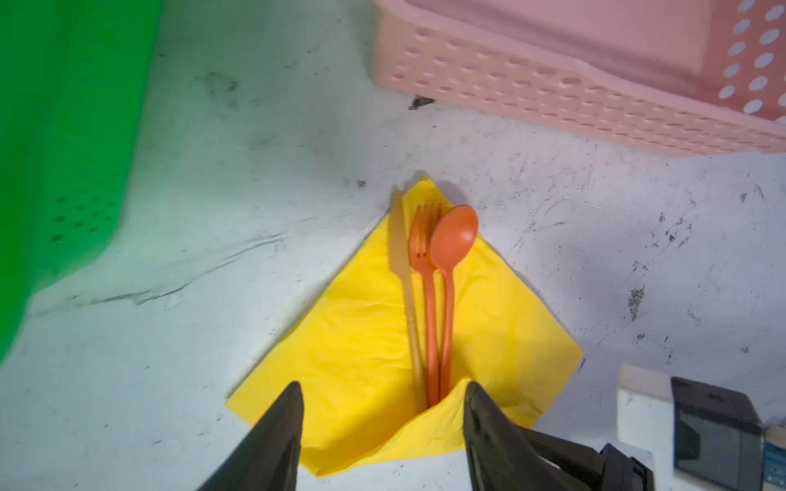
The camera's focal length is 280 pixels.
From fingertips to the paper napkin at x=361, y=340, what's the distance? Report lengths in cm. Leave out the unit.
10.2

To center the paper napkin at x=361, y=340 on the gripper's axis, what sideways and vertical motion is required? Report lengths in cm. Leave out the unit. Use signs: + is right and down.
[-1.5, 5.7]

